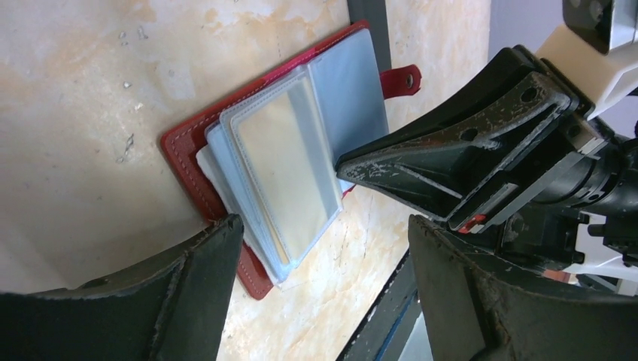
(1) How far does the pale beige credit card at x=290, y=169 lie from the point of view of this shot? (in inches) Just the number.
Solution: 6.7
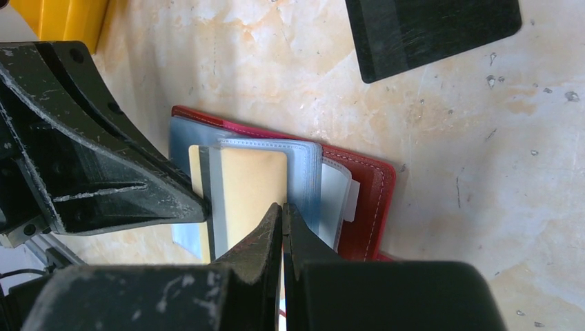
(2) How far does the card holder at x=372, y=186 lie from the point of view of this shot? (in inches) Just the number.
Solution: 5.0
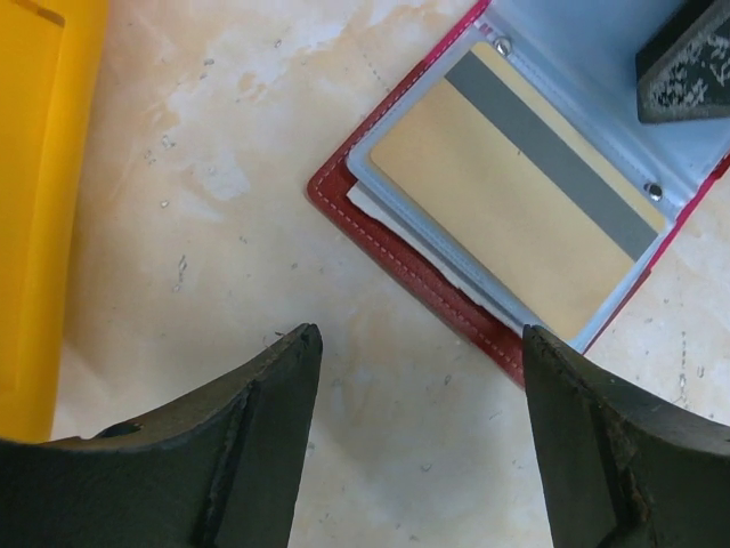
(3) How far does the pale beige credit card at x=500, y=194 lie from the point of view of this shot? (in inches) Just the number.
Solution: 5.9
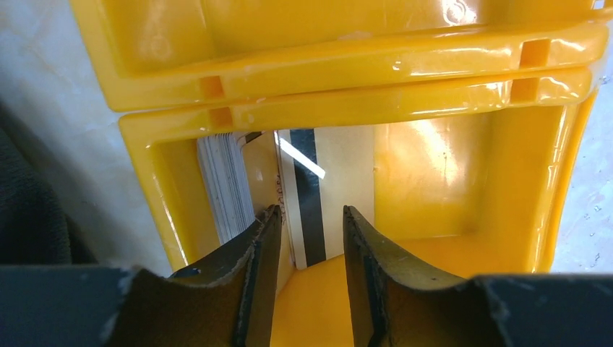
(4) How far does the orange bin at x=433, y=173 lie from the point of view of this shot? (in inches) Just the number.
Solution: 7.0
